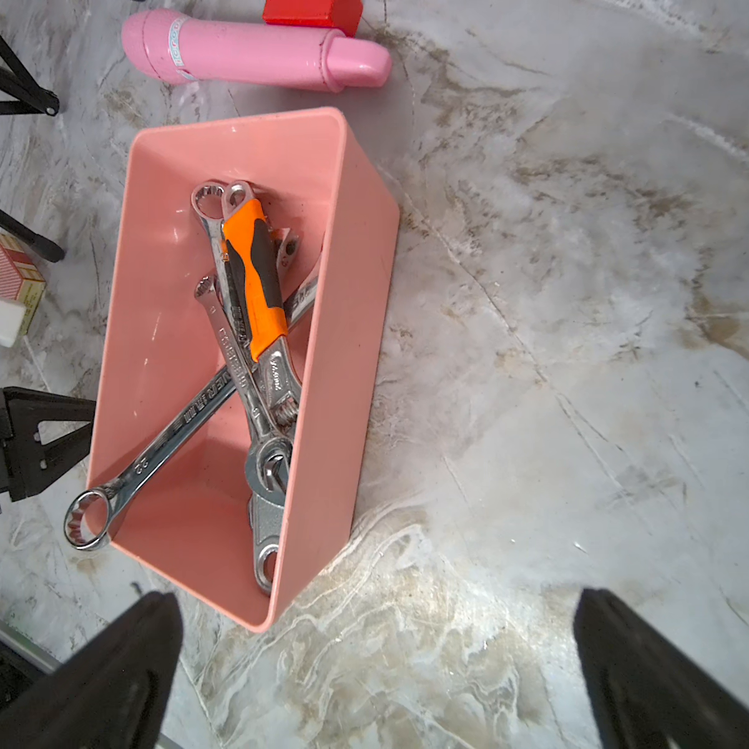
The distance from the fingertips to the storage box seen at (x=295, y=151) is 9 inches.
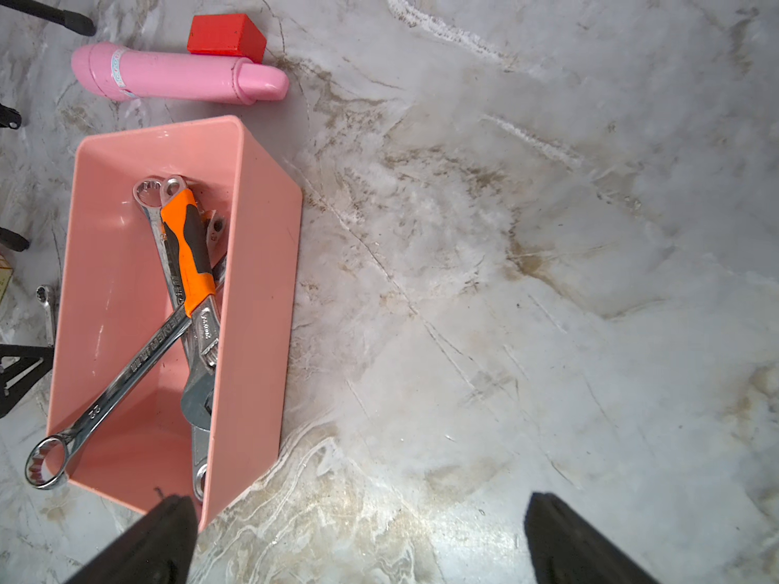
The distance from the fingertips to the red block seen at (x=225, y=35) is 13 inches.
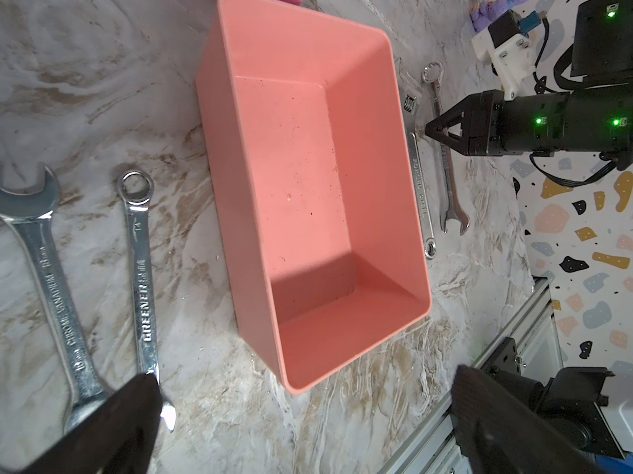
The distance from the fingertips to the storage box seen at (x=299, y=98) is 10 inches.
